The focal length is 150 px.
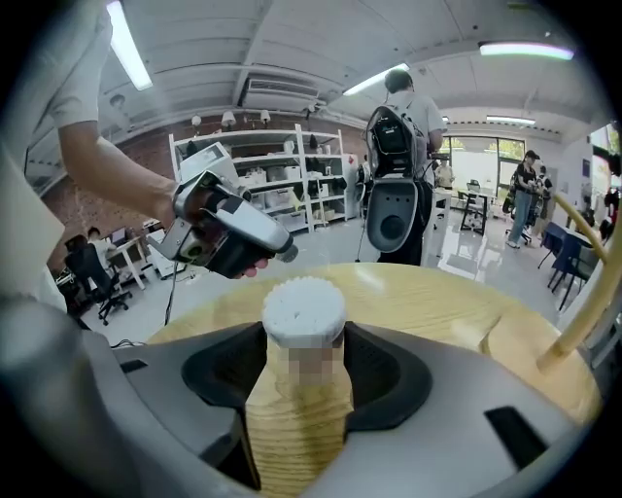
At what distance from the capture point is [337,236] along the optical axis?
101.89 inches

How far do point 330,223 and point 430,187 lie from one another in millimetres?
2654

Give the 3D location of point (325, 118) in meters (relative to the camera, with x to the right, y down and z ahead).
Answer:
(0.360, -3.045, 2.722)

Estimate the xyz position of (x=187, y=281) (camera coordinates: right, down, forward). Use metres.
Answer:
(-1.680, 0.435, 1.657)

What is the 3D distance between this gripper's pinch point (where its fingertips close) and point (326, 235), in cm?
259.5

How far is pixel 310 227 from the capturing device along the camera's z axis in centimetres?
288.3

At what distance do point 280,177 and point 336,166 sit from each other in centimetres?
133.6

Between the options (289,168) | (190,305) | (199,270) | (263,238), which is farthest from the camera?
(289,168)

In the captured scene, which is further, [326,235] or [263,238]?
[326,235]

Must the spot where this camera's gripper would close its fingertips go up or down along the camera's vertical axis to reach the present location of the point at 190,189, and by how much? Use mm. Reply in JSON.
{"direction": "up", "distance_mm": 111}

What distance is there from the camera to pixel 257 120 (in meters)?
2.175

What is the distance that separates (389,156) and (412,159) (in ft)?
0.550

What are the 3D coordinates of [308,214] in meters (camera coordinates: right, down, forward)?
(-0.018, -0.685, 2.793)

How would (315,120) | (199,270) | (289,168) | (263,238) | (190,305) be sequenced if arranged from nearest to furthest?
(263,238)
(190,305)
(199,270)
(289,168)
(315,120)

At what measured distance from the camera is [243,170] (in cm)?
227.1

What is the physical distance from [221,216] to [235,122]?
8.820 ft

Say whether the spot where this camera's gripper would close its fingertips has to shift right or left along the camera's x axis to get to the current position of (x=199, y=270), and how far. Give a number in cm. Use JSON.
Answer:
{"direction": "left", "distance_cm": 163.8}

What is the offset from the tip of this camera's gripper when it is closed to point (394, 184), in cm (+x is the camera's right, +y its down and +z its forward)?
(51.4, -44.7, 66.3)

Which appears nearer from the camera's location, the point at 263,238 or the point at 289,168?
the point at 263,238

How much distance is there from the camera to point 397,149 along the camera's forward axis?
0.677 metres

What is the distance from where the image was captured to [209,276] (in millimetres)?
1758

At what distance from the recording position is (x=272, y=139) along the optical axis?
2259 mm

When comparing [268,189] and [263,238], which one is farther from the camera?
[268,189]

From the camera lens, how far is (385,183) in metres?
0.809

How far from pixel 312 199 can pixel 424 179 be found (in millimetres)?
2245

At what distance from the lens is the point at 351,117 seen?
2.749 meters

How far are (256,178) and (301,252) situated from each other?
140.8 centimetres
